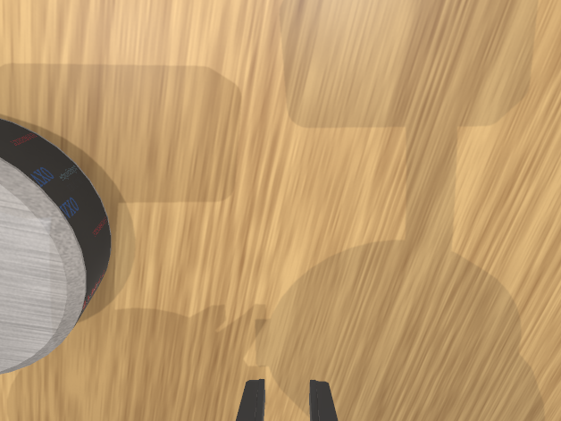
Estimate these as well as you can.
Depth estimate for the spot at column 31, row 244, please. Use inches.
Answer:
Its depth is about 4.6 in.
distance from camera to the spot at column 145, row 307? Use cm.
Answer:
Its depth is about 16.9 cm.
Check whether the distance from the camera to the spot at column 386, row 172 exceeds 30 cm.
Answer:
No
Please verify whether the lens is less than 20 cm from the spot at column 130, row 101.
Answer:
Yes
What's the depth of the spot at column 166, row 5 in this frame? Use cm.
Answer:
I'd say 12.8 cm.
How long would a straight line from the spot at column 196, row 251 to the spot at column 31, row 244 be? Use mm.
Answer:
Somewhere around 59 mm.
